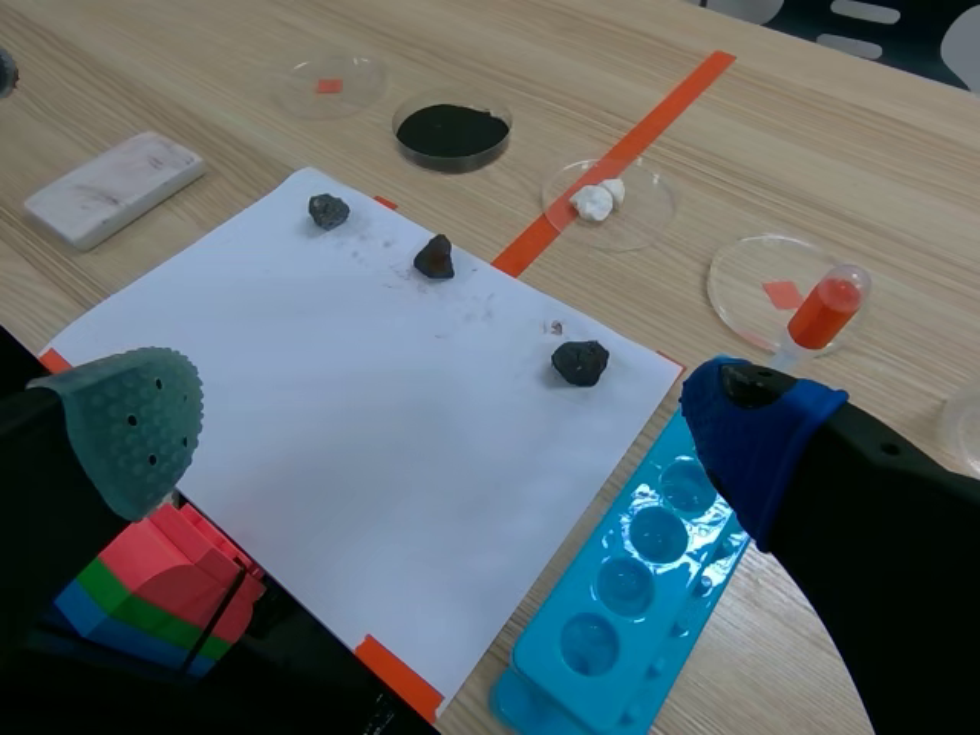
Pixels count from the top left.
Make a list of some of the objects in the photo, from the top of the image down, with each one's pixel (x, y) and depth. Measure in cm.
clear petri dish: [333, 84]; 49.2 cm
orange tape strip: [323, 86]; 49.0 cm
petri dish with black powder: [443, 130]; 45.4 cm
white rock: [614, 186]; 40.2 cm
clear petri dish: [650, 204]; 41.2 cm
white rock: [593, 204]; 39.4 cm
dark rock: [328, 212]; 38.5 cm
orange tape strip: [547, 227]; 39.9 cm
dark rock: [434, 261]; 36.3 cm
clear petri dish: [755, 285]; 37.1 cm
orange tape strip: [784, 296]; 36.6 cm
orange tape strip: [51, 359]; 33.5 cm
dark rock: [582, 363]; 31.9 cm
white paper sheet: [405, 454]; 30.7 cm
orange tape strip: [371, 653]; 25.6 cm

